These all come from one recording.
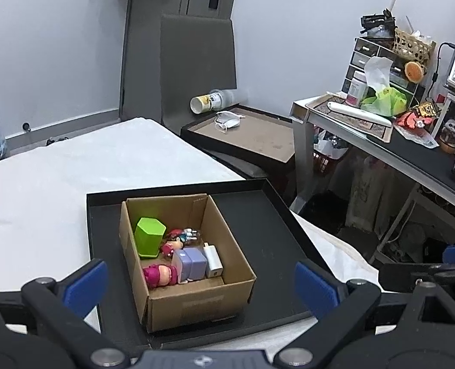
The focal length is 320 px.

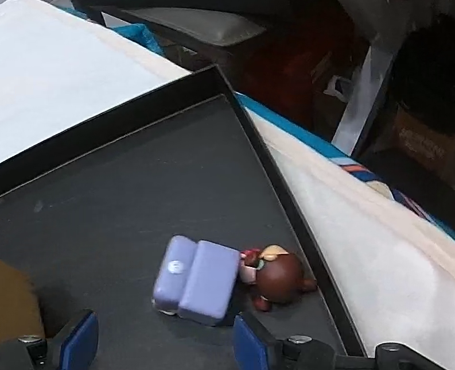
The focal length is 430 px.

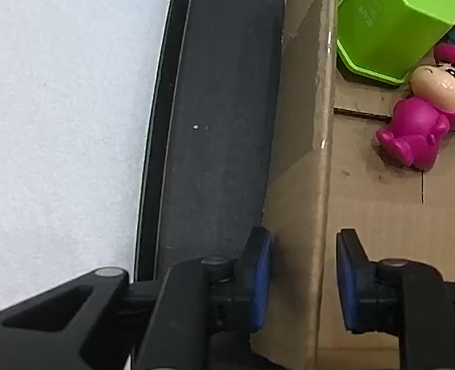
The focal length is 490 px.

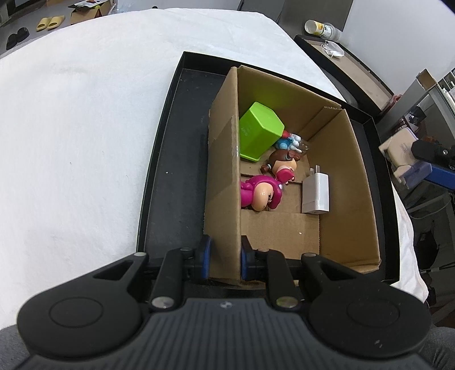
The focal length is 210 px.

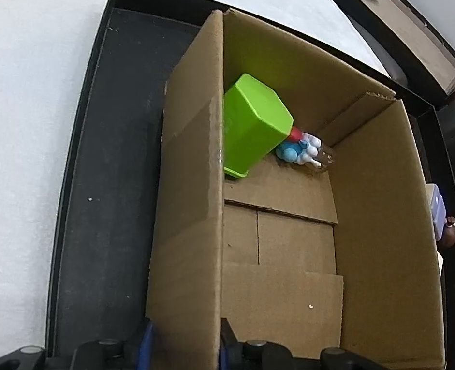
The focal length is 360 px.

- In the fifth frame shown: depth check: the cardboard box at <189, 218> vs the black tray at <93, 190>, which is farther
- The black tray
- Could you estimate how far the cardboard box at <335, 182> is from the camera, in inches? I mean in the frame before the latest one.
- About 9 in
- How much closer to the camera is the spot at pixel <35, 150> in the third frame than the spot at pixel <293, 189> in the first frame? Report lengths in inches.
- 38 in
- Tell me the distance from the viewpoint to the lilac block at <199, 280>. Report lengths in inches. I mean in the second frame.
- About 9 in
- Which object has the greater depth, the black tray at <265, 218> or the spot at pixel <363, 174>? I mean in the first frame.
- The spot at pixel <363, 174>
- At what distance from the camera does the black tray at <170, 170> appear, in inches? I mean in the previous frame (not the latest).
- About 9 in
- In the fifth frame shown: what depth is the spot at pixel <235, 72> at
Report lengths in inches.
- About 9 in
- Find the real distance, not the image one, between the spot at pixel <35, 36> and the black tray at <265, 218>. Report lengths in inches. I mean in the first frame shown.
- About 57 in
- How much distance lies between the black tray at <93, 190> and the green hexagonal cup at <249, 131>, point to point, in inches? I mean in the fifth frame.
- About 4 in
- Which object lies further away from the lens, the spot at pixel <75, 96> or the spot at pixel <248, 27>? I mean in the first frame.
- The spot at pixel <75, 96>
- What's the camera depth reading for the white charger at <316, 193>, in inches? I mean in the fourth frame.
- About 9 in
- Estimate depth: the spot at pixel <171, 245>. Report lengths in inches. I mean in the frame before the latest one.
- About 8 in
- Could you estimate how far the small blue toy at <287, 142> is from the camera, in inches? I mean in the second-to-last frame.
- About 10 in
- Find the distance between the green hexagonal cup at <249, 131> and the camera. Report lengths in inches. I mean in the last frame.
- About 8 in
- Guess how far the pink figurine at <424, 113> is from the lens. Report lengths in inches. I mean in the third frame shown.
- About 8 in
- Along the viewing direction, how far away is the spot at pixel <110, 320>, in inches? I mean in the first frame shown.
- About 16 in
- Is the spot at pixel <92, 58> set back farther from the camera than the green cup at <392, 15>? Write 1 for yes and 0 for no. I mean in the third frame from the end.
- 1
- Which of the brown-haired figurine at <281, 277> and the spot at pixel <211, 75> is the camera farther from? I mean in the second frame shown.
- The spot at pixel <211, 75>
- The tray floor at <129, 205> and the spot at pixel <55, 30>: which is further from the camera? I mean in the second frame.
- The spot at pixel <55, 30>
